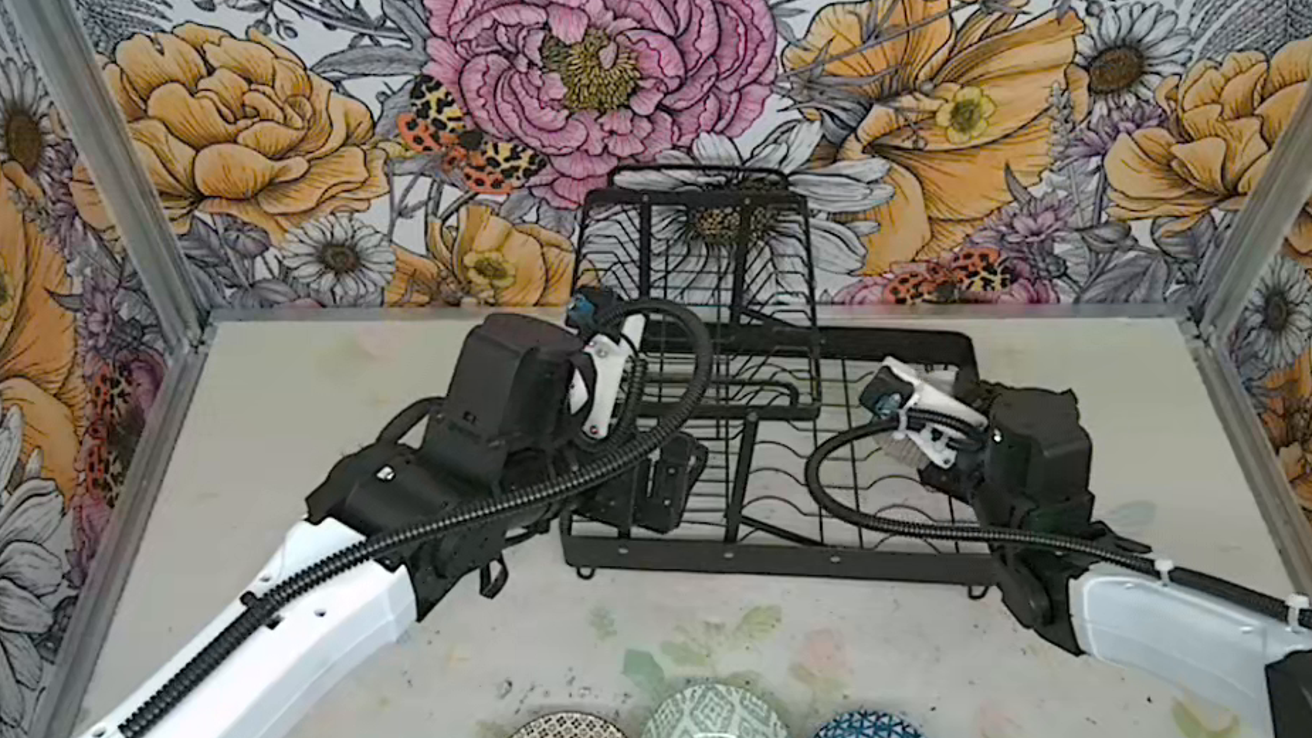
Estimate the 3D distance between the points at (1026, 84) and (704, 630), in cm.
61.3
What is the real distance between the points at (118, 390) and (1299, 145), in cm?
123.7
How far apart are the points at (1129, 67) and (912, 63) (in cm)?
21.2
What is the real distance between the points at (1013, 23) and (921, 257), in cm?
28.8
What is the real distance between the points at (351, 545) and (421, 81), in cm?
66.4
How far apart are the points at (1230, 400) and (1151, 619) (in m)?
0.70
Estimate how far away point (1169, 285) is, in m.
1.27
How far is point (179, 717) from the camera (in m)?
0.45
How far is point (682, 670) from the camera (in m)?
0.96
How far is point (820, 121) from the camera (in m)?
1.09
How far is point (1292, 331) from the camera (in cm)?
114.0
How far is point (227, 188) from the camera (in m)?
1.15
